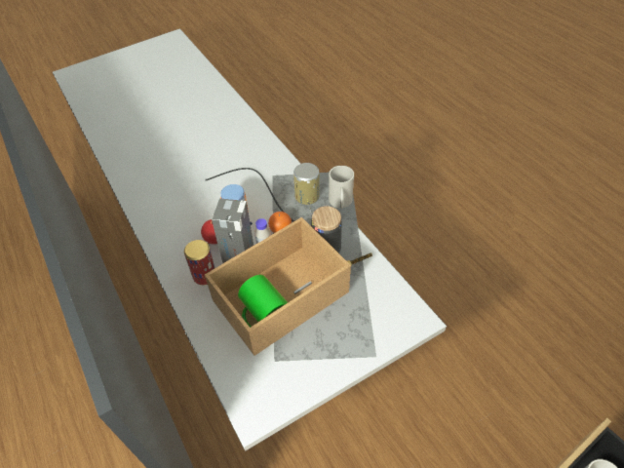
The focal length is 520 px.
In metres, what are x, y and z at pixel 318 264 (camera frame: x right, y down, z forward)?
(0.017, 0.084, 1.428)

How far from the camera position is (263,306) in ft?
4.075

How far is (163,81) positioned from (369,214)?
1080 millimetres

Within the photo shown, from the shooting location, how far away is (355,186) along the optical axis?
2561mm

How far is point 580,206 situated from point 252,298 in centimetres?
184.0

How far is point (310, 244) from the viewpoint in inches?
55.28

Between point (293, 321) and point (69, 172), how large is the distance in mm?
1934

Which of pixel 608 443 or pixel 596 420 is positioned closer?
pixel 608 443

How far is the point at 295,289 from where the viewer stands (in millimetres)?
1379

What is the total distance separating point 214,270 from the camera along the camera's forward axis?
4.189ft

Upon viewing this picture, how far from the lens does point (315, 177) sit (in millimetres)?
1494

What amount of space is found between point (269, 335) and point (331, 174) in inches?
20.69

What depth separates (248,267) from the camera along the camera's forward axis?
1.356 m

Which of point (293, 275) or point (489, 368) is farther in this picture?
point (489, 368)

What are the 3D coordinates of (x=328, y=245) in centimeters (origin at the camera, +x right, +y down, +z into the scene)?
(4.0, 2.8, 132.2)

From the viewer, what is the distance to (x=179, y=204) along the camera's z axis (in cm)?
158.4

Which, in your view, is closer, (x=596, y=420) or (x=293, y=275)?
(x=293, y=275)

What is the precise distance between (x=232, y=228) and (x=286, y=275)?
217 millimetres

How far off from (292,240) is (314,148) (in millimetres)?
1411

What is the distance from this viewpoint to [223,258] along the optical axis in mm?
1393

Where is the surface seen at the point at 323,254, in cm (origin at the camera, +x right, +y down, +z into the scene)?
(2.9, 5.5, 136.9)
